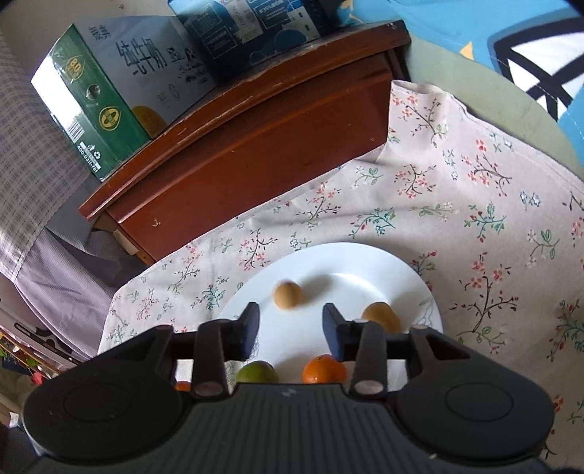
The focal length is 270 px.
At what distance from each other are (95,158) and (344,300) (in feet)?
1.126

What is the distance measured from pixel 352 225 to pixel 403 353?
0.194 m

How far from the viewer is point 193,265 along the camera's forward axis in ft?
1.208

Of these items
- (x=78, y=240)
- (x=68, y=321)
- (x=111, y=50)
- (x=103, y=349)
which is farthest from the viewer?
(x=68, y=321)

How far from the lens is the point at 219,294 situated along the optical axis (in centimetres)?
30.6

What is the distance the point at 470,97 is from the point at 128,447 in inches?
11.23

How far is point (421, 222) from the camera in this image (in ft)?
0.761

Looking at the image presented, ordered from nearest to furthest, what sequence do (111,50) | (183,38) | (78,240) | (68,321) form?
(111,50)
(183,38)
(78,240)
(68,321)

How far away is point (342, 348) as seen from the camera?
9.4 cm

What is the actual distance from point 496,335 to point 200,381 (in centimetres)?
18.8

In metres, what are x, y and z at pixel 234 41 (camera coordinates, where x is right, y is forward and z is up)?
(-0.101, 0.397, 0.383)

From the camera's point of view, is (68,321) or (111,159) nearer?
(111,159)

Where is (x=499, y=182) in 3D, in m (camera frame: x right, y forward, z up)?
(0.175, 0.171, 0.052)

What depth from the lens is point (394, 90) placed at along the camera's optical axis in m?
0.227

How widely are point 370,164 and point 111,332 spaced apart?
1.517 ft

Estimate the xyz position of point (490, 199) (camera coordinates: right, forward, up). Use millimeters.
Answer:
(183, 194, 42)

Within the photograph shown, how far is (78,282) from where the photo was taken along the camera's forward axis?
0.477m

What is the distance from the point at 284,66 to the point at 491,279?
272 mm

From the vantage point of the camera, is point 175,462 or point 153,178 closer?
point 175,462

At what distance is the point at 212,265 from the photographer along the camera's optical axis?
0.345 m

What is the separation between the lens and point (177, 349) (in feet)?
0.273

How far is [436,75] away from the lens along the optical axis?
205mm

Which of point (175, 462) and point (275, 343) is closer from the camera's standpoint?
point (175, 462)
